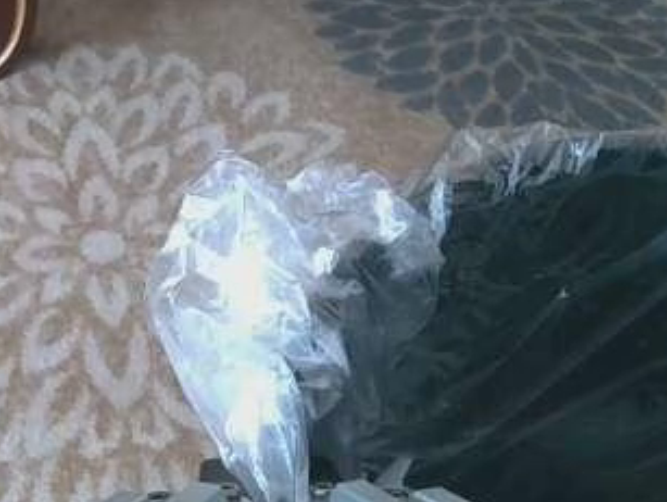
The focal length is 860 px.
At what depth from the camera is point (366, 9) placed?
83.8 centimetres

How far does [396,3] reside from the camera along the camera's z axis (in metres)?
0.852

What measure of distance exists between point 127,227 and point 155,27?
0.781ft

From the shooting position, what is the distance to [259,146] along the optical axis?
2.291 feet

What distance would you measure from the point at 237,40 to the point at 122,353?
0.344 metres

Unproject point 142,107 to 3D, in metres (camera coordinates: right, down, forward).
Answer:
(-0.159, -0.119, 0.702)

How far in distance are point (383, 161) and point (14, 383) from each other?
1.134ft

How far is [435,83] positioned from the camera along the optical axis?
785 millimetres

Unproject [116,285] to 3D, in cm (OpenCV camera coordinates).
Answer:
(-15.2, 2.4, 58.7)

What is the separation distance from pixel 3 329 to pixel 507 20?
22.43 inches

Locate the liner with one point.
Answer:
(272, 285)

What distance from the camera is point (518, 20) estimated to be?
86.8cm

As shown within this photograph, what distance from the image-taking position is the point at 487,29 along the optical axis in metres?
0.850

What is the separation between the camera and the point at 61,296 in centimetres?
57.3

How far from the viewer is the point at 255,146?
698mm
